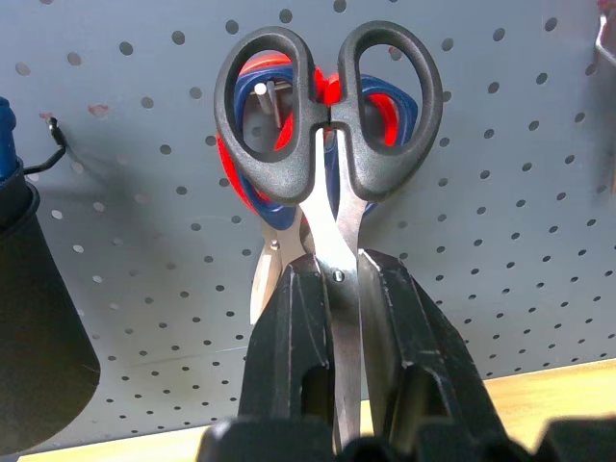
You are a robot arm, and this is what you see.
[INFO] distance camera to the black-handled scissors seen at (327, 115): 10.5 centimetres.
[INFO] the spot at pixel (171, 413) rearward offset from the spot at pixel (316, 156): 23.3 centimetres.
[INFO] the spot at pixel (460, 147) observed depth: 20.3 centimetres.
